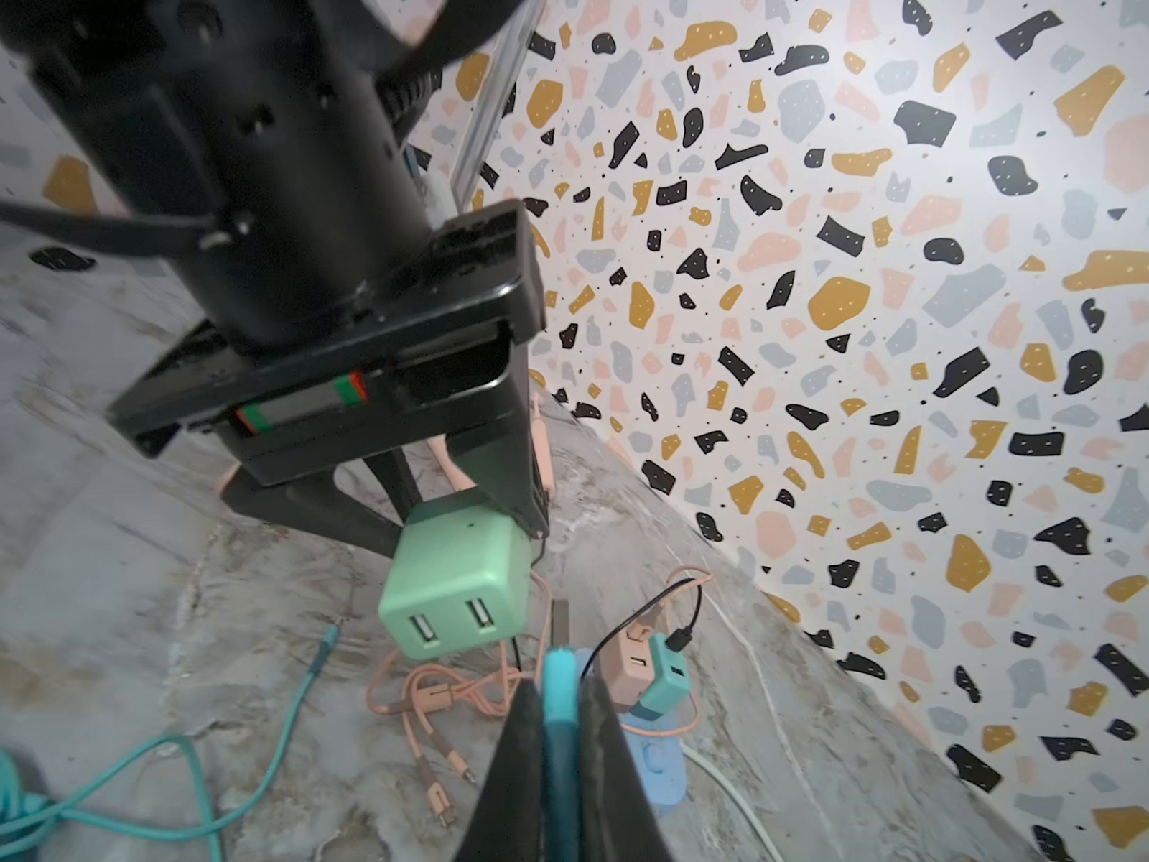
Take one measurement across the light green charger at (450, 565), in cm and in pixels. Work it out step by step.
True span ~ 4.8 cm
Opposite edges: (433, 500), (472, 647)
Span in pixels = sqrt((472 - 433)**2 + (647 - 500)**2) = 152 px
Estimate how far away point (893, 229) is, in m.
0.550
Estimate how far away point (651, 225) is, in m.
0.680
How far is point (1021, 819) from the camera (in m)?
0.572
